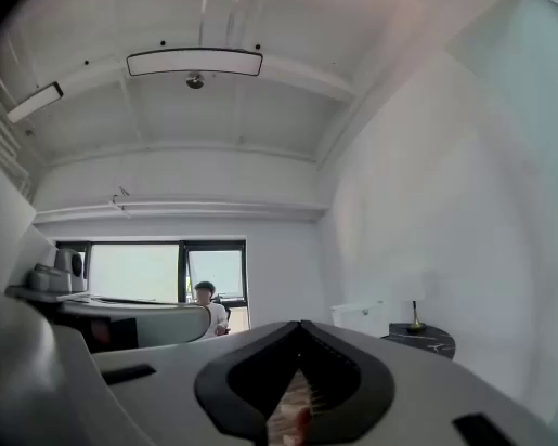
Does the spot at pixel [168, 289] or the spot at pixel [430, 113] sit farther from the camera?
I think the spot at pixel [168, 289].
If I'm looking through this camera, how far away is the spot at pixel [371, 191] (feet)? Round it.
4 ft, roughly.
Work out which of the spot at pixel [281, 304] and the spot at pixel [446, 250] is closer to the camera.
The spot at pixel [446, 250] is nearer the lens.
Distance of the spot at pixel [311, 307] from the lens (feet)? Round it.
7 ft, roughly.
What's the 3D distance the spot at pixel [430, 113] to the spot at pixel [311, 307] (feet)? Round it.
My estimate is 8 ft.
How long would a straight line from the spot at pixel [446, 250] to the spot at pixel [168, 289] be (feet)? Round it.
I'd say 10 ft.
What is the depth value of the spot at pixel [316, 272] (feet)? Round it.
7 ft.
